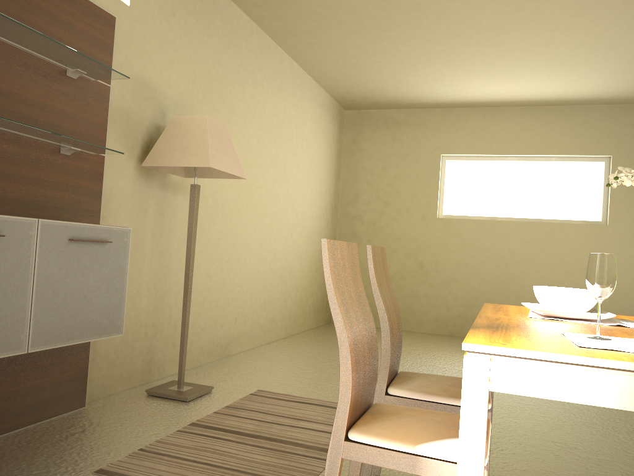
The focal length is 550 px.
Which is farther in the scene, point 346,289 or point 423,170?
point 423,170

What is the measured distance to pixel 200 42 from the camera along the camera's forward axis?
162 inches

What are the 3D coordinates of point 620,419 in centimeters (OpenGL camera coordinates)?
(203, -121, -367)

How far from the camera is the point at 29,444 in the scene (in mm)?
2531

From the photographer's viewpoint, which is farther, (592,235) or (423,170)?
(423,170)

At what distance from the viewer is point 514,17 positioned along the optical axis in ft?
14.7

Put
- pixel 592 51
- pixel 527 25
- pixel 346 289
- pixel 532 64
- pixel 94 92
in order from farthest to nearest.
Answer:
pixel 532 64 → pixel 592 51 → pixel 527 25 → pixel 94 92 → pixel 346 289

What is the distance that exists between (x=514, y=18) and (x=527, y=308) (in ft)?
10.0

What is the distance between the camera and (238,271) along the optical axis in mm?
4929

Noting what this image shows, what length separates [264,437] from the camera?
2.82 m

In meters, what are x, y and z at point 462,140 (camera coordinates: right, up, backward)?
(1.91, 1.28, -7.20)

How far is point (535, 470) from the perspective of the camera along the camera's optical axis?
104 inches

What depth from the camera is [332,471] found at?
1.59 meters

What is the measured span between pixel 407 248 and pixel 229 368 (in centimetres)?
365

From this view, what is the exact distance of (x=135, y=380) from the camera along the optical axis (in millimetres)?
3616

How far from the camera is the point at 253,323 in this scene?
17.3ft

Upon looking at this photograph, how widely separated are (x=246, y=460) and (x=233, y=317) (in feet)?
7.94

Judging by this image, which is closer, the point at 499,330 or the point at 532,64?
the point at 499,330

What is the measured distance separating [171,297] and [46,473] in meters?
1.79

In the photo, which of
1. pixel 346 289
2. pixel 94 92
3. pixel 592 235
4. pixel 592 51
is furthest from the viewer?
pixel 592 235

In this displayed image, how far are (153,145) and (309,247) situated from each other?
324 centimetres

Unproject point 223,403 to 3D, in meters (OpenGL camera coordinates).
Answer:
(-0.58, -1.03, -3.40)

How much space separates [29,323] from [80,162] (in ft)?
3.38
